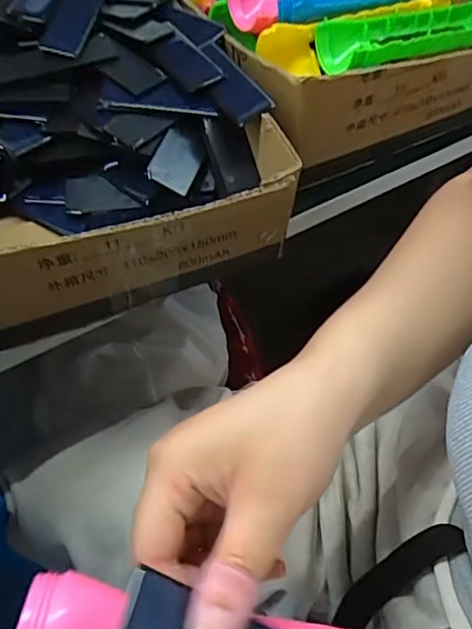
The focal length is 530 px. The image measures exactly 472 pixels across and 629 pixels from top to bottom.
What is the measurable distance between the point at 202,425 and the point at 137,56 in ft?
1.04

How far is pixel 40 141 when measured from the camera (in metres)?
0.40

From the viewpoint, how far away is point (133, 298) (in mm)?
354

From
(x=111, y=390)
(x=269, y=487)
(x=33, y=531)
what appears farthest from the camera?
(x=111, y=390)

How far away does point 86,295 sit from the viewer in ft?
1.08

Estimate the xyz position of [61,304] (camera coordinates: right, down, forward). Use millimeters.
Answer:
(-107, -4, 325)

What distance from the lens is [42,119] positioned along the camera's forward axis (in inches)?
15.76

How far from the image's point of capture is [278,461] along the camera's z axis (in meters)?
0.19

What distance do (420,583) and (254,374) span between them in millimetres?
377

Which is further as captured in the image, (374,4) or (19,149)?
(374,4)

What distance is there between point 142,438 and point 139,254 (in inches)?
6.69

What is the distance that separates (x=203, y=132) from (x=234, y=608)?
0.32m

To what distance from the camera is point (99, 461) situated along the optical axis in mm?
414

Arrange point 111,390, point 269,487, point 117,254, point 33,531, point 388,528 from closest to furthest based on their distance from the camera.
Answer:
point 269,487 < point 117,254 < point 388,528 < point 33,531 < point 111,390

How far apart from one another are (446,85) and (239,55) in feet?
0.53

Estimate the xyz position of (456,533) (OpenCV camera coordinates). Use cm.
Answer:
(13.0, 12.9, 29.5)

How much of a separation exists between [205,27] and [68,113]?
12.7 centimetres

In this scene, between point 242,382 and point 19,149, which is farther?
point 242,382

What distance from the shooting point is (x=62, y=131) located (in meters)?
0.40

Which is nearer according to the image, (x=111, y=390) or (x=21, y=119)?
(x=21, y=119)

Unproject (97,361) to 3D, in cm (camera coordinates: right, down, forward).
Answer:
(-13.8, 4.9, 52.0)

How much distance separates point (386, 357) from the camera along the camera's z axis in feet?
0.77

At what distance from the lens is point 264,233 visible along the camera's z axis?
1.185ft
